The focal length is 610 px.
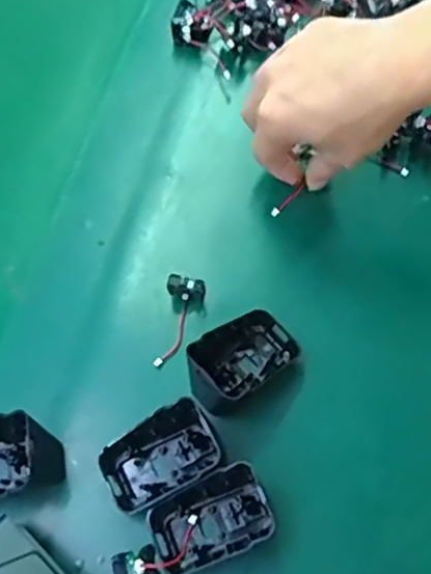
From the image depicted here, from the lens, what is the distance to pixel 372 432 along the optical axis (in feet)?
1.213

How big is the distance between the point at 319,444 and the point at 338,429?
16mm

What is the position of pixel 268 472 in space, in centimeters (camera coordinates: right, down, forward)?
(3.3, 11.6, 36.1)

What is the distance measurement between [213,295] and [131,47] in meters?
0.238

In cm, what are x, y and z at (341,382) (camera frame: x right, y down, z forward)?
(8.3, 6.4, 38.3)

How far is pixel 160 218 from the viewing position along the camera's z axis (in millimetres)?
446

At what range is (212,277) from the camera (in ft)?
1.390

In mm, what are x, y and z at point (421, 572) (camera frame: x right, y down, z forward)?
(123, 172, 333)

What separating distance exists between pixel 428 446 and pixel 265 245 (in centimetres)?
17.6

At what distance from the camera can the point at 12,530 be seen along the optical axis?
0.317m

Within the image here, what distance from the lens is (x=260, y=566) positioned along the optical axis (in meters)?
0.336

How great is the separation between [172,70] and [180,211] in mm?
146

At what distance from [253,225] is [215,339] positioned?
0.108 meters

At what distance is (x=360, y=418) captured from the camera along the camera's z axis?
1.226ft

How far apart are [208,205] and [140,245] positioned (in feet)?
0.184

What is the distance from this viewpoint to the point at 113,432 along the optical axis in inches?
14.69

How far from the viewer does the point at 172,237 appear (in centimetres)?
43.9

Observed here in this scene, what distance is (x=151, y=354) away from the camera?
1.299 feet
